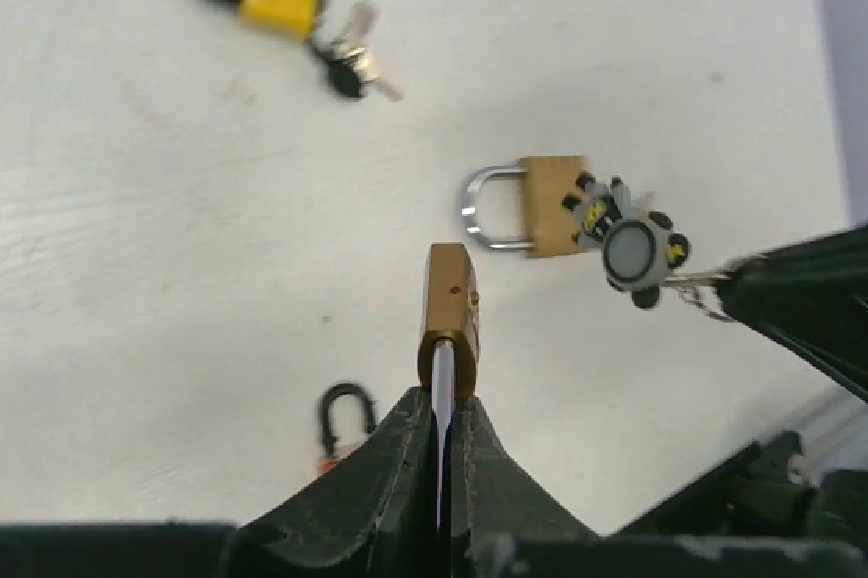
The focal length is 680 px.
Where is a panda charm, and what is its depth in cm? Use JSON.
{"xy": [634, 236], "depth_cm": 22.9}
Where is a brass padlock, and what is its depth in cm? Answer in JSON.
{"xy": [547, 174], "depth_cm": 44.3}
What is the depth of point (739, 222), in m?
0.584
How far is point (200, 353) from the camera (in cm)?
34.3
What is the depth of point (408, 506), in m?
0.092
